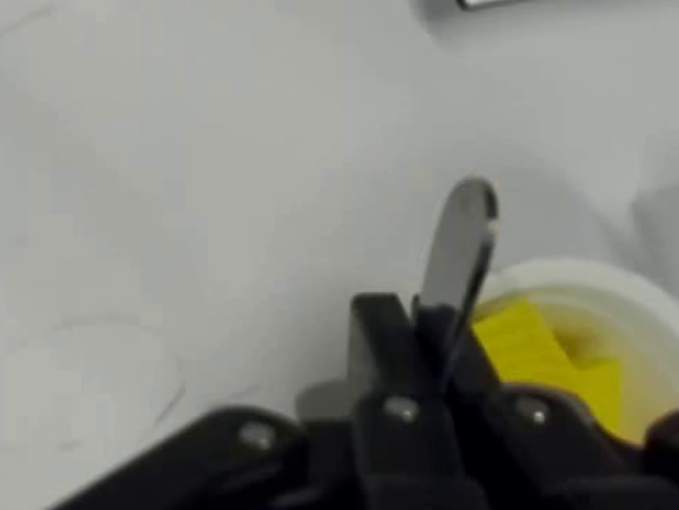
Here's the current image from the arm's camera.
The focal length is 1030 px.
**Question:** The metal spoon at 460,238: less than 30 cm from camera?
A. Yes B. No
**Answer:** A

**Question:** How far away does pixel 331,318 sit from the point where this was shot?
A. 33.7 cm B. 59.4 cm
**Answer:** A

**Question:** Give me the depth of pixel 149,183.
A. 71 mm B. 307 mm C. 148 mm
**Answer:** B

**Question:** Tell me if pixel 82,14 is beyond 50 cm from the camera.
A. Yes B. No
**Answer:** B

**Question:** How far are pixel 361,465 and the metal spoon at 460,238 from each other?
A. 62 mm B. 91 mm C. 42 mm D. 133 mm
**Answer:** A

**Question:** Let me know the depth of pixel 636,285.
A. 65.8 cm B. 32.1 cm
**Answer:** B

